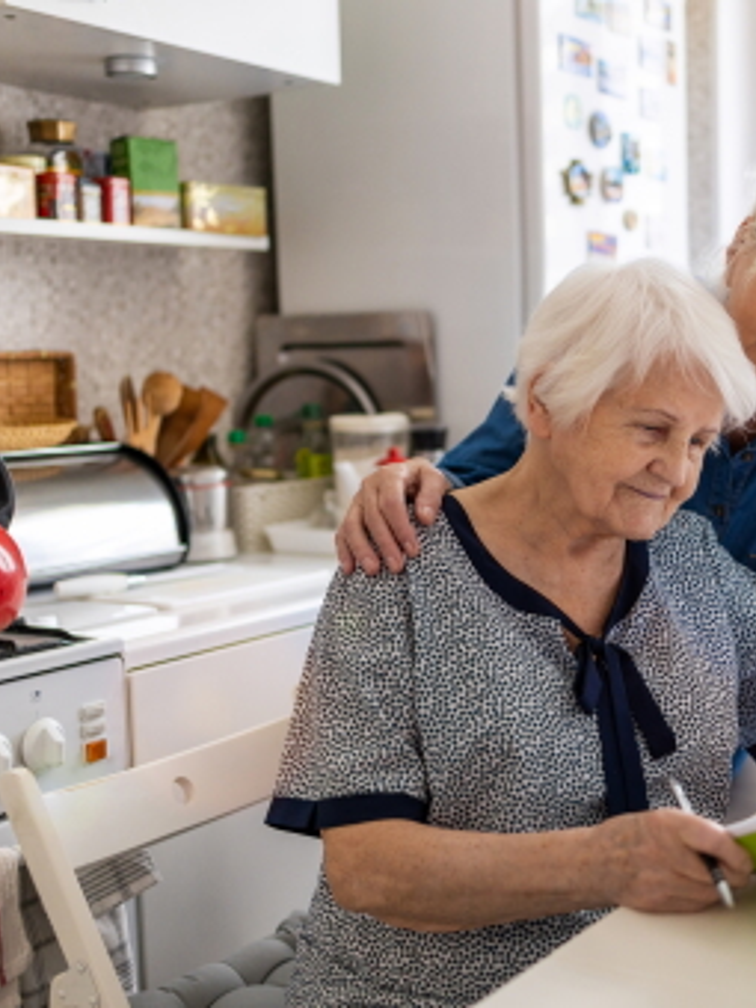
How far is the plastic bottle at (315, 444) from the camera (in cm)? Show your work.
Edges: (313, 403), (313, 477)
Real size parallel to the image plane ≈ 14.9 cm
Apparent size = 477 - 403 = 74 px
Focal length ≈ 1430 px
Depth = focal length * real size / apparent size = 1430 * 14.9 / 74 = 287.9 cm
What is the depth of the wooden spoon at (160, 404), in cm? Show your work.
Edges: (160, 369), (160, 431)
Real size parallel to the image plane ≈ 11.2 cm
Apparent size = 431 - 369 = 62 px
Depth = focal length * real size / apparent size = 1430 * 11.2 / 62 = 258.3 cm
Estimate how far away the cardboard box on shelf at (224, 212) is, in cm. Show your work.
Edges: (181, 205), (267, 212)
Real size parallel to the image plane ≈ 16.1 cm
Apparent size = sqrt((267 - 181)^2 + (212 - 205)^2) = 86 px
Depth = focal length * real size / apparent size = 1430 * 16.1 / 86 = 267.7 cm
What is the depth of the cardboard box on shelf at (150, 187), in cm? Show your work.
Edges: (146, 136), (146, 226)
Real size parallel to the image plane ≈ 15.8 cm
Apparent size = 226 - 136 = 90 px
Depth = focal length * real size / apparent size = 1430 * 15.8 / 90 = 251.0 cm
